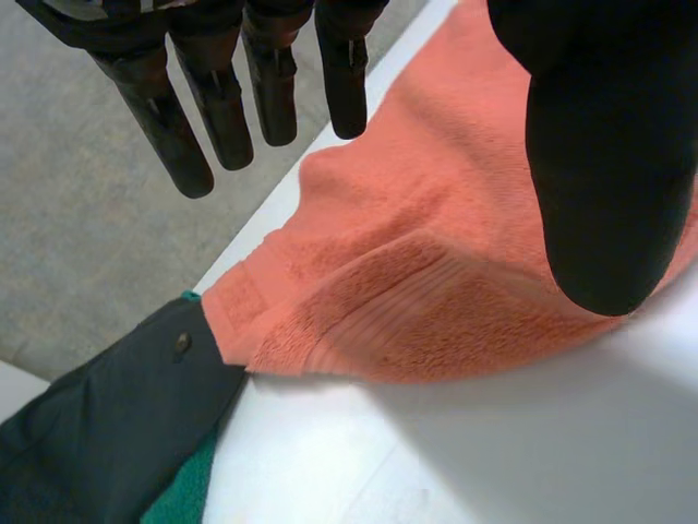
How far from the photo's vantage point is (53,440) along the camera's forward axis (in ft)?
1.095

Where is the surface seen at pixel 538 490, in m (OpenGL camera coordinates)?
(0.066, -0.078, -0.148)

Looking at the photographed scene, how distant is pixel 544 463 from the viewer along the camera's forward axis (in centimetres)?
15.2

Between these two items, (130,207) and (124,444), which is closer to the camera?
(124,444)

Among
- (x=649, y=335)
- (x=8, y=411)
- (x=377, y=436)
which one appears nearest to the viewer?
(x=649, y=335)

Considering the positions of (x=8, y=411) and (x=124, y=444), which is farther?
(x=8, y=411)

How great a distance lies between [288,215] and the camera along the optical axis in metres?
0.526

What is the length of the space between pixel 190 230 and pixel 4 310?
26.7cm

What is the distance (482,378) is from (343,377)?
0.092 metres

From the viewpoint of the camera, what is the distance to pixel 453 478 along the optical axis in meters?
0.171

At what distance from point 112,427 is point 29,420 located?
92 mm

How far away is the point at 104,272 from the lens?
621 millimetres

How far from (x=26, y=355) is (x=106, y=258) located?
0.176 metres

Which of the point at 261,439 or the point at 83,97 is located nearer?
the point at 261,439

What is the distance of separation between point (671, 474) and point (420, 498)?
0.291 ft

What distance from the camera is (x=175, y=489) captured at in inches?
10.86

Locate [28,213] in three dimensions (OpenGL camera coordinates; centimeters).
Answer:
(-43.0, 7.0, -56.8)

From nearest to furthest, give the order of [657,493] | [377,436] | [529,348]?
1. [657,493]
2. [529,348]
3. [377,436]

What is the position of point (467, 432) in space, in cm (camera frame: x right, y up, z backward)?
(4.9, -7.0, -17.9)

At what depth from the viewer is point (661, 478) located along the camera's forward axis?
5.05 inches

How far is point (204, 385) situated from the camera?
31.4 cm

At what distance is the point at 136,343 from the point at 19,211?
14.33 inches

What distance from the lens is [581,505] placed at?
0.450 feet
